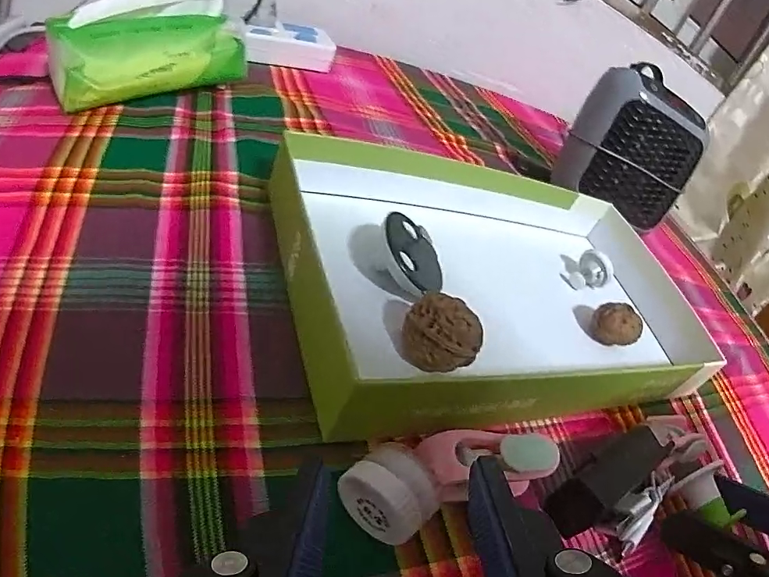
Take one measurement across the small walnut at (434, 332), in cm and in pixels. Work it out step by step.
True span ≈ 3.1 cm
Edges: (403, 322), (480, 348)
Span in the image = sqrt((480 - 403)^2 + (348 - 322)^2) = 81 px
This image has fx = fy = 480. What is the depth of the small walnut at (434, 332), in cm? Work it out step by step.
Depth = focal length * true span / span in the image = 480 * 3.1 / 81 = 18.4 cm
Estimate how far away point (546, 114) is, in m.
0.605
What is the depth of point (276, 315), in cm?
18.3
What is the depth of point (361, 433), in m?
0.156
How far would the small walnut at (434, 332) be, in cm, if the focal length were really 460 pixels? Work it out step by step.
Depth = focal length * true span / span in the image = 460 * 3.1 / 81 = 17.6 cm
